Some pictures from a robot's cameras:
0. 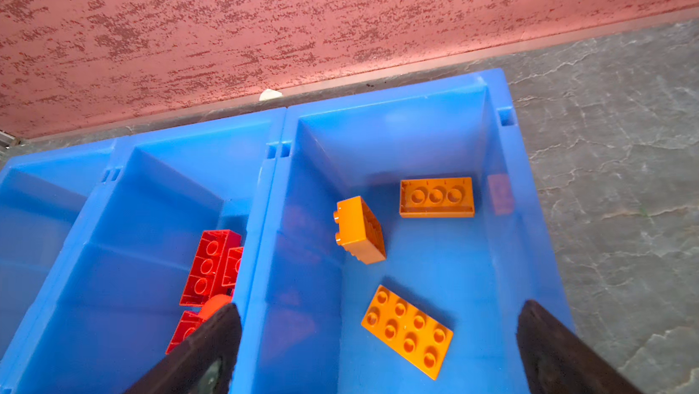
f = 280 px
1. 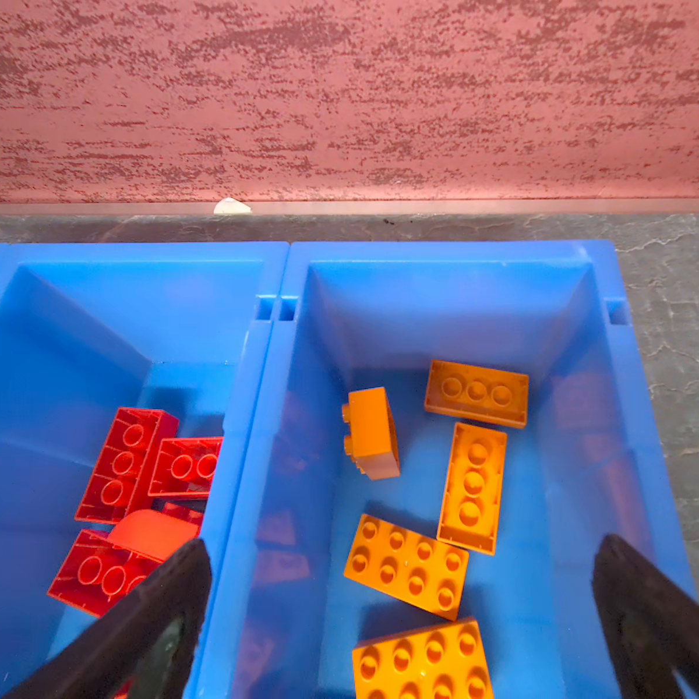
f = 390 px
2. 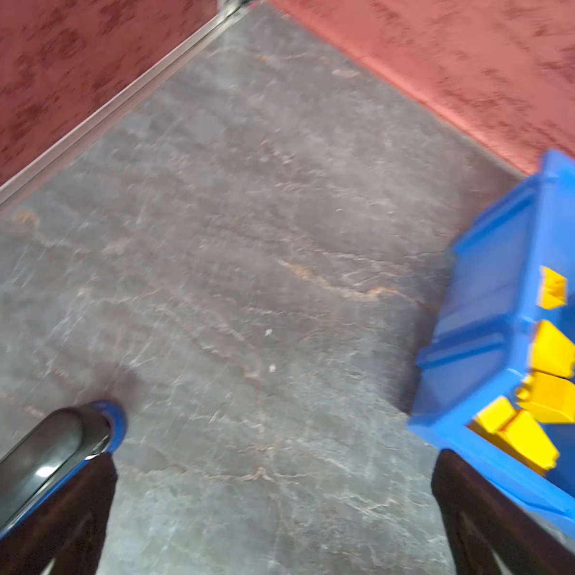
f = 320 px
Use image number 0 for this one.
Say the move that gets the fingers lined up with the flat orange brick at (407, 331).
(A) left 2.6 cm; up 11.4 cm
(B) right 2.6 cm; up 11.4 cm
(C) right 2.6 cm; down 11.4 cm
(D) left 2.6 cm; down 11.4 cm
(C)

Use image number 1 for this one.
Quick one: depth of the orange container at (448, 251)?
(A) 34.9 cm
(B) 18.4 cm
(B)

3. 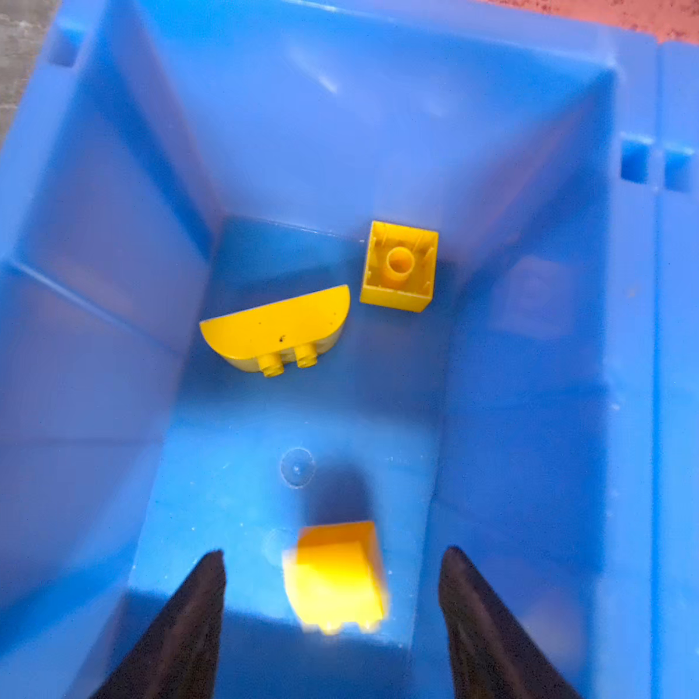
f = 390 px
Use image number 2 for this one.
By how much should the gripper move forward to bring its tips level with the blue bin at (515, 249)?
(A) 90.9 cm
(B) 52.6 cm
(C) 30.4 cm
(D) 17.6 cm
(D)

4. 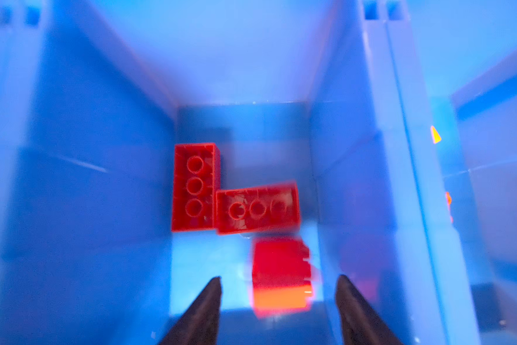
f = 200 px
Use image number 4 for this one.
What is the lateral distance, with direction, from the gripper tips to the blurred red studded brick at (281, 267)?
right 0.3 cm

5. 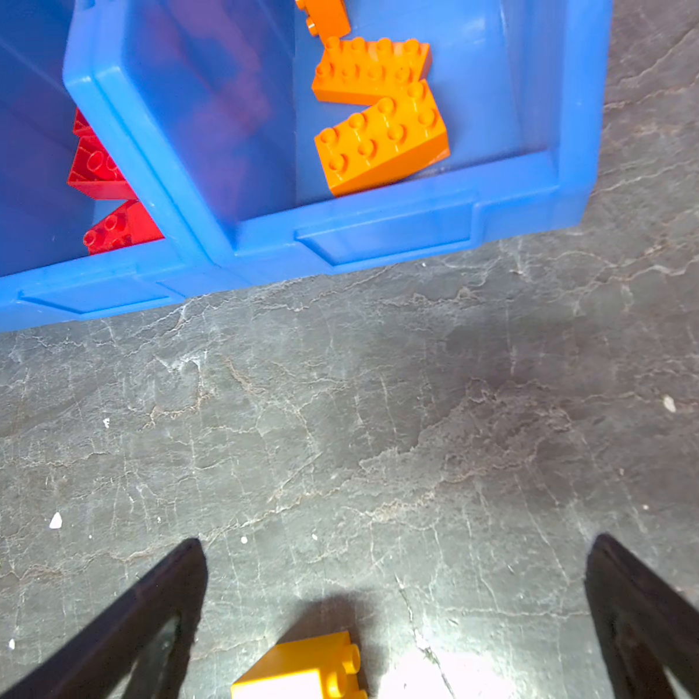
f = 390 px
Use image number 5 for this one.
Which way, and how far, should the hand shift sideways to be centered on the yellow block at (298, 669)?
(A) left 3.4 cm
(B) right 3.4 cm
(A)

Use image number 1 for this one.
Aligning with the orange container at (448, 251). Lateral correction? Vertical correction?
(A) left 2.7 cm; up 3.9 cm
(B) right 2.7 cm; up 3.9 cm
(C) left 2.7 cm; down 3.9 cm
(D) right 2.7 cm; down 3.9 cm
(B)

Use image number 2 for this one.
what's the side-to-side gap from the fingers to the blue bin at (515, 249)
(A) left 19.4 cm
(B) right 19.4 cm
(B)

